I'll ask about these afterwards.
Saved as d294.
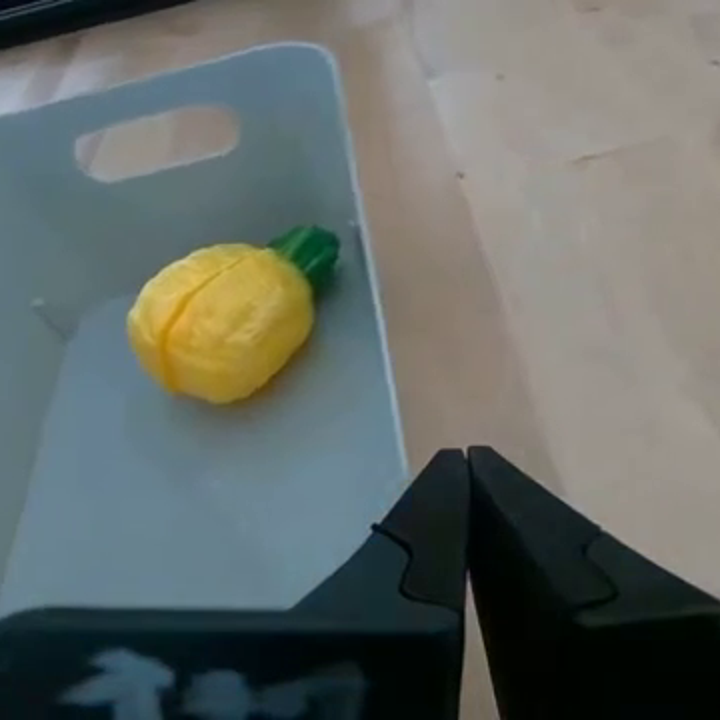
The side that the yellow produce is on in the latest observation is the left.
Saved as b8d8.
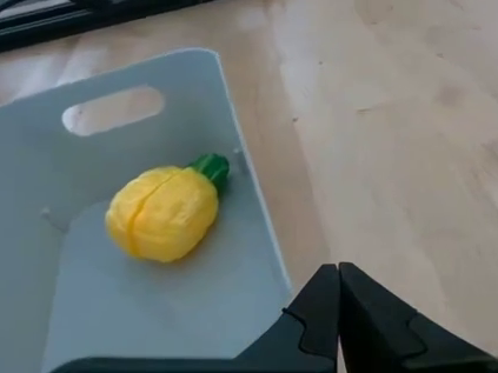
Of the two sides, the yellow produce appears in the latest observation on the left.
